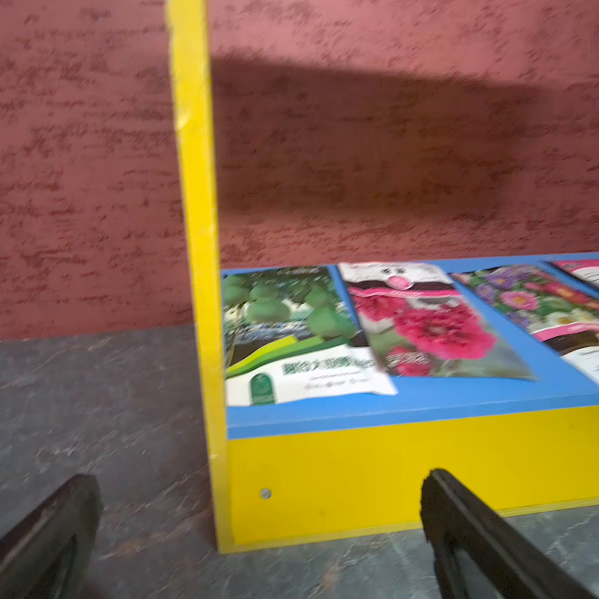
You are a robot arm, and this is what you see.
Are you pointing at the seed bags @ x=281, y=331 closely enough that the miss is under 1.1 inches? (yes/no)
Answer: no
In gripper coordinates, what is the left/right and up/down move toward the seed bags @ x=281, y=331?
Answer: 0.7 inches right, 2.3 inches down
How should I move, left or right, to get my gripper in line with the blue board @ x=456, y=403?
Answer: right
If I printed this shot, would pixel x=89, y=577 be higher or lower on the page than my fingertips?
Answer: lower
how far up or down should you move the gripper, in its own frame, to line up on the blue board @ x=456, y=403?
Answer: 2.7 inches down
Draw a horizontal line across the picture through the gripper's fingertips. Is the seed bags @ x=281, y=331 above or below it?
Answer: above
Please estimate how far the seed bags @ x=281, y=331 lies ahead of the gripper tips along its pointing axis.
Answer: 6.7 inches
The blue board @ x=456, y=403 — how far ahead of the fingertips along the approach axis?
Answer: 4.1 inches
